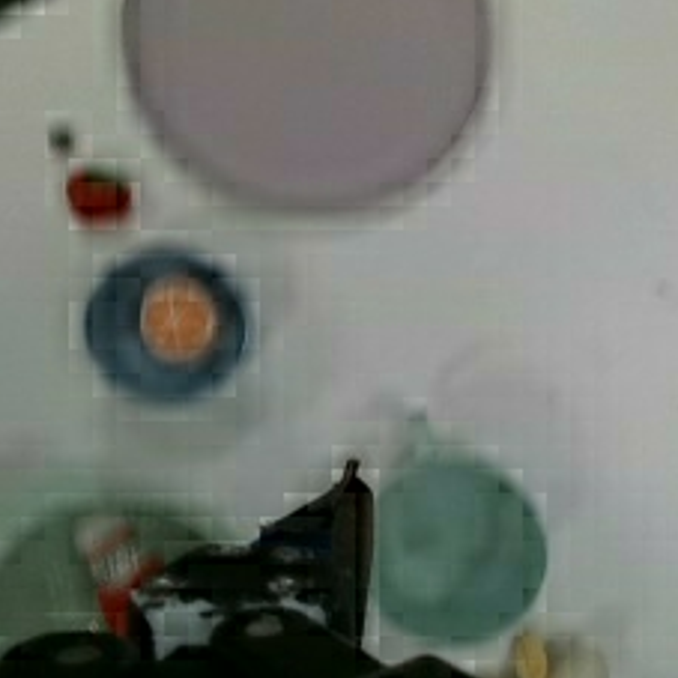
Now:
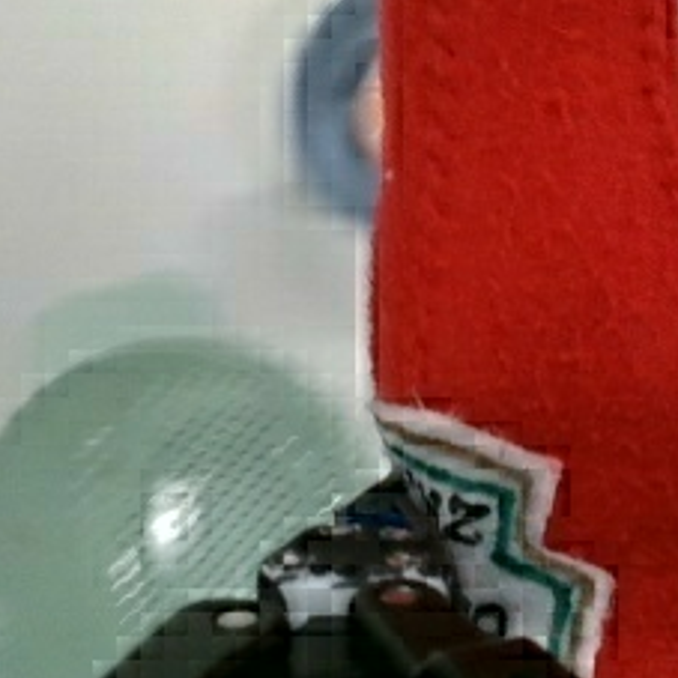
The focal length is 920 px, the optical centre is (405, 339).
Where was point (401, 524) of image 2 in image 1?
on the gripper
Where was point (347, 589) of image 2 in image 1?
on the gripper
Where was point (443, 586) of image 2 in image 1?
on the gripper
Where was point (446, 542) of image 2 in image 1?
on the gripper
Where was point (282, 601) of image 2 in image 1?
on the gripper
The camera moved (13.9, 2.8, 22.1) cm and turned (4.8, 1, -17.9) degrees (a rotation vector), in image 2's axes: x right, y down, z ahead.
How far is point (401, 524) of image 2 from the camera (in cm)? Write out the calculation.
Same point in image 1: it moves with the camera, so can't triangulate
Depth ≈ 13.5 cm
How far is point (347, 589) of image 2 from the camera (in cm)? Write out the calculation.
Same point in image 1: it moves with the camera, so can't triangulate
Depth ≈ 11.2 cm
